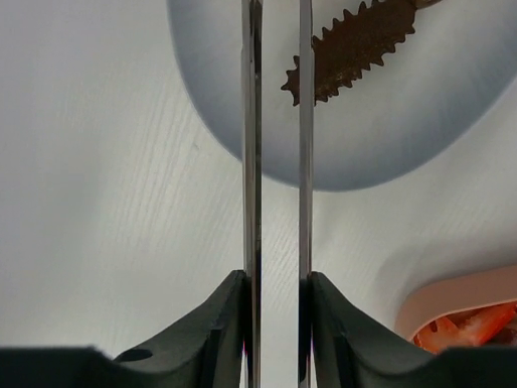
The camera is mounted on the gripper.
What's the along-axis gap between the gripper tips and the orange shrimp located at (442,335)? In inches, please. 1.3 in
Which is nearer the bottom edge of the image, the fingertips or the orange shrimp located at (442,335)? the orange shrimp located at (442,335)
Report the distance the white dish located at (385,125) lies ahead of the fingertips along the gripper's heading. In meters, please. 0.106 m
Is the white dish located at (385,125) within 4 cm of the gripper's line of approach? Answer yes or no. no
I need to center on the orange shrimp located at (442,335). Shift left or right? right
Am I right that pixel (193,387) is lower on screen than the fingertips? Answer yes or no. yes
